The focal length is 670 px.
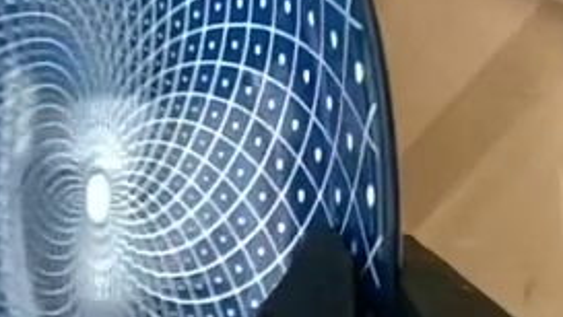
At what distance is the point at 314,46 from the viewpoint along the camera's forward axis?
114 mm

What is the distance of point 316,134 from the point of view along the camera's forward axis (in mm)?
116

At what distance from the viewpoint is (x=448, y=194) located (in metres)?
0.148

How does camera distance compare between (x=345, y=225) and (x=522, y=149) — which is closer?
(x=345, y=225)

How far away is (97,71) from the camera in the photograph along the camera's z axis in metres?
0.183

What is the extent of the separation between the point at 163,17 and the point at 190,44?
0.013 metres

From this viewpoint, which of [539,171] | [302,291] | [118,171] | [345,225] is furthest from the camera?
[118,171]

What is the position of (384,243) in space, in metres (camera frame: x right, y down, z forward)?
(0.014, 0.011, 0.090)

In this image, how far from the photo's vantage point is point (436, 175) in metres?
0.150

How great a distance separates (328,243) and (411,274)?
0.017 meters

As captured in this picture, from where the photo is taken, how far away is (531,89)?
138 millimetres

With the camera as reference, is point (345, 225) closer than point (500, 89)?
Yes

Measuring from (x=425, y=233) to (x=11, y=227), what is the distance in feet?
0.423

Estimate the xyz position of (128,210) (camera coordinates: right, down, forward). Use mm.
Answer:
(-39, 14, 173)

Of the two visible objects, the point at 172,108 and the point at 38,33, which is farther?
the point at 38,33

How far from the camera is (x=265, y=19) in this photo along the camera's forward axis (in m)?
0.130

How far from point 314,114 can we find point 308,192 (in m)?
0.015

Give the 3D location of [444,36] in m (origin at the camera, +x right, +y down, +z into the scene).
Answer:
(0.037, -0.028, 0.152)

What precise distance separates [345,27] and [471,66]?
5.5cm

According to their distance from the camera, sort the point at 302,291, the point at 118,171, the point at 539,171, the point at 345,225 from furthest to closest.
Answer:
the point at 118,171 > the point at 539,171 > the point at 345,225 > the point at 302,291

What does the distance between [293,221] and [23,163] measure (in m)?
0.113

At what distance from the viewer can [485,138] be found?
0.471ft

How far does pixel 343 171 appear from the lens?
0.105 m
